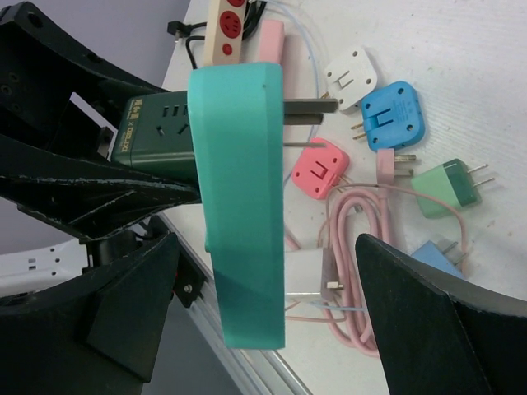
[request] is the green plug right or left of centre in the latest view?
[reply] Right.
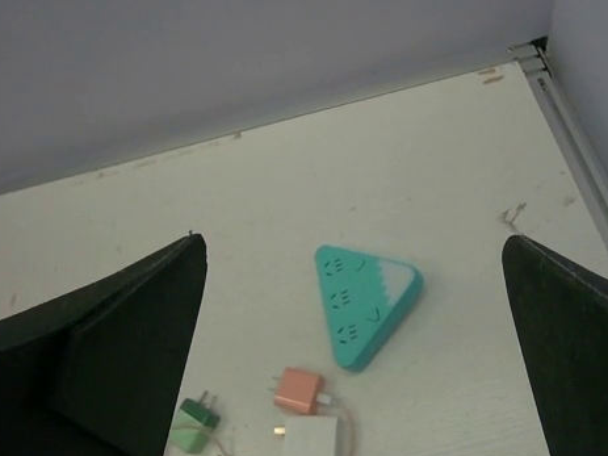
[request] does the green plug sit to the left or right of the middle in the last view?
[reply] Left.
